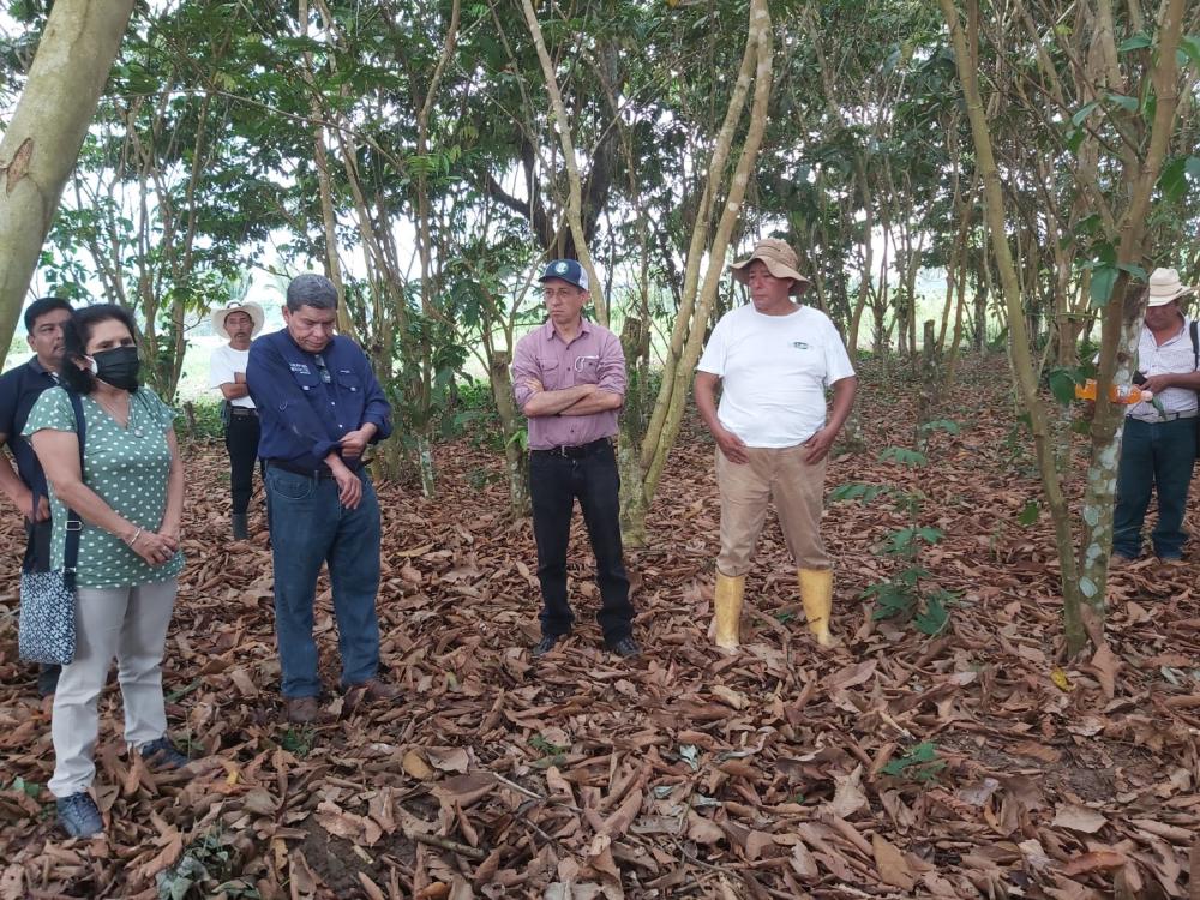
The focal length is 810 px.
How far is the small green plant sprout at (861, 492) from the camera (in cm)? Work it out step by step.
Opposite edges: (834, 489), (890, 493)
Physical size: about 27.0 cm
Size in pixels = sqrt((890 - 834)^2 + (493 - 489)^2) = 56 px
Distance from the camera = focal length * physical size / size in pixels = 810 * 27.0 / 56 = 390.5 cm
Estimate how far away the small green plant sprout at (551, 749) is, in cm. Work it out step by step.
Opposite edges: (531, 746), (569, 747)
Physical size: about 14.7 cm
Size in pixels = sqrt((569 - 531)^2 + (747 - 746)^2) = 38 px
Distance from the camera = focal length * physical size / size in pixels = 810 * 14.7 / 38 = 313.3 cm
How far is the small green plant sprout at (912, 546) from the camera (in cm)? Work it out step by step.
Opposite edges: (885, 539), (940, 541)
Physical size: about 27.5 cm
Size in pixels = sqrt((940 - 885)^2 + (541 - 539)^2) = 55 px
Distance from the camera = focal length * physical size / size in pixels = 810 * 27.5 / 55 = 405.0 cm
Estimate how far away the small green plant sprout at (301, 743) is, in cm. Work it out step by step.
Opposite edges: (280, 736), (317, 736)
Physical size: about 14.5 cm
Size in pixels = 317 - 280 = 37 px
Distance from the camera = focal length * physical size / size in pixels = 810 * 14.5 / 37 = 317.4 cm
